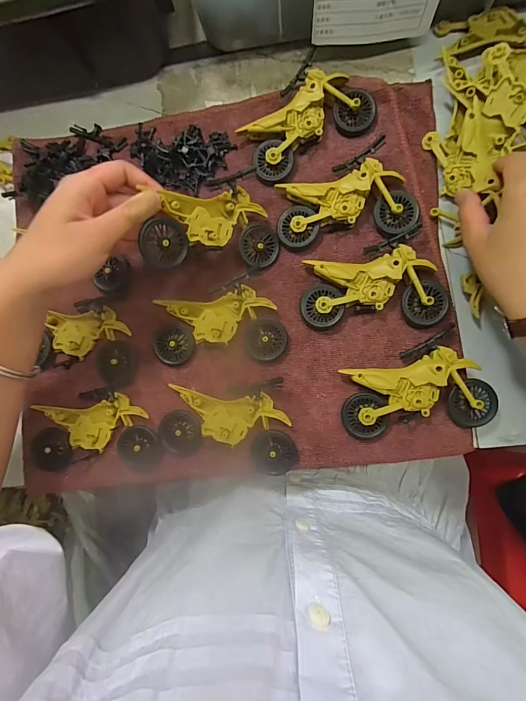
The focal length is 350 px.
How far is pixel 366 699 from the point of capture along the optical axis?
16.0 cm

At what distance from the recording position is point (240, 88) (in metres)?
0.334

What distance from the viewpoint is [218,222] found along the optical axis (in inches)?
11.23

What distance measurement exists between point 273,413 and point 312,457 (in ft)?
0.162

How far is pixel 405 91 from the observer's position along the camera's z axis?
1.003 feet

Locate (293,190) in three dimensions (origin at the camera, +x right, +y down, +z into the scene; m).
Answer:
(0.026, -0.138, 0.299)

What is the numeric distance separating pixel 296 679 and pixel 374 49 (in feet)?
1.536

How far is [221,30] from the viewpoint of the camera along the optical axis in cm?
31.5

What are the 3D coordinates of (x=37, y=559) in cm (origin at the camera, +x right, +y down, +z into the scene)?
(-14.3, 13.2, 22.1)

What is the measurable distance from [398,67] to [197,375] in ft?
1.112

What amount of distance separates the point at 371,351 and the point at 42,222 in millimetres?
258

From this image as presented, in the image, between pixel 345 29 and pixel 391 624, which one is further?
pixel 345 29

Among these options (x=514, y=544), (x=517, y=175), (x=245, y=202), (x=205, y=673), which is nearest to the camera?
(x=205, y=673)

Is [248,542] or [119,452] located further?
[119,452]

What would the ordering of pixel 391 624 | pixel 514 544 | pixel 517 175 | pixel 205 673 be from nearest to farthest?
pixel 205 673 < pixel 391 624 < pixel 517 175 < pixel 514 544

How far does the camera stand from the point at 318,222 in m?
0.301

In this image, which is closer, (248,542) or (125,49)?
(248,542)

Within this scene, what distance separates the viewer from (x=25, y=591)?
203 millimetres

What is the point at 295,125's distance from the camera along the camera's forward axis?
0.303m

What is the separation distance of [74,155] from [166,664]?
0.391m

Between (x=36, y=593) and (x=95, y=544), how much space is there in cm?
24.5

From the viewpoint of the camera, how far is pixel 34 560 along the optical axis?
0.219m

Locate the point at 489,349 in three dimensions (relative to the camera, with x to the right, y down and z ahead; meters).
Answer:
(0.193, 0.000, 0.297)
